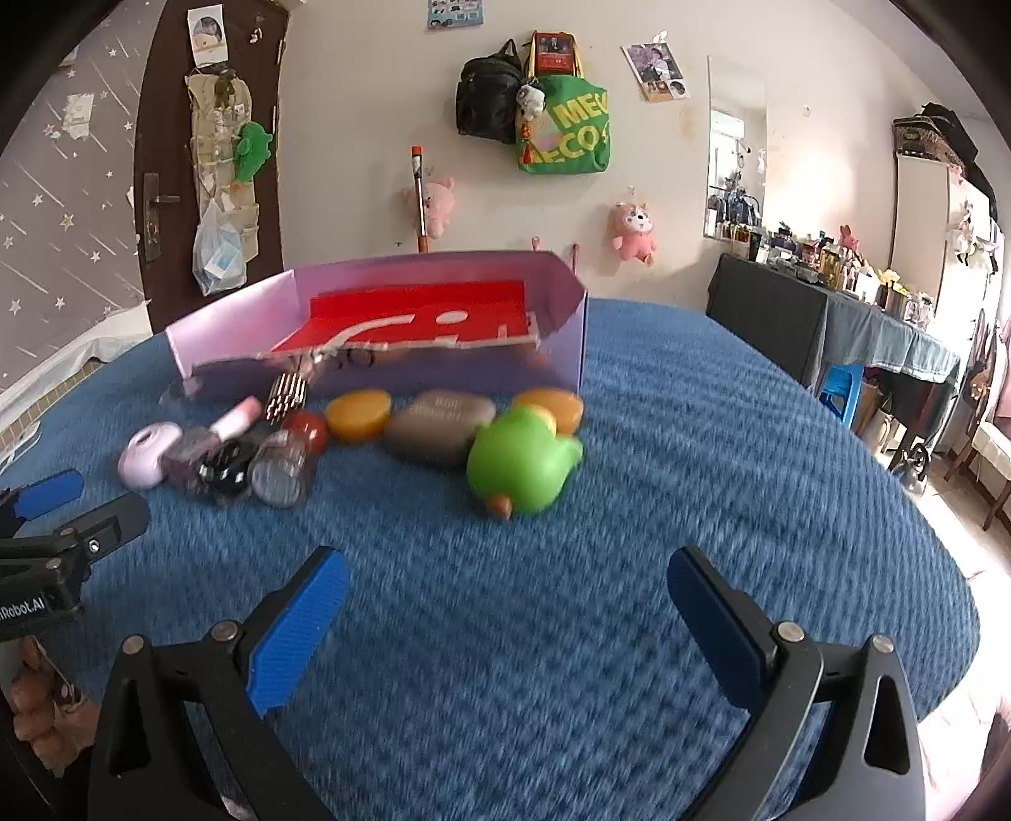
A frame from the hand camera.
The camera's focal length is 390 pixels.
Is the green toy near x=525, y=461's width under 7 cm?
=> Yes
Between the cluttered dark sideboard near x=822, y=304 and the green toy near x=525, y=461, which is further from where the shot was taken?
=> cluttered dark sideboard
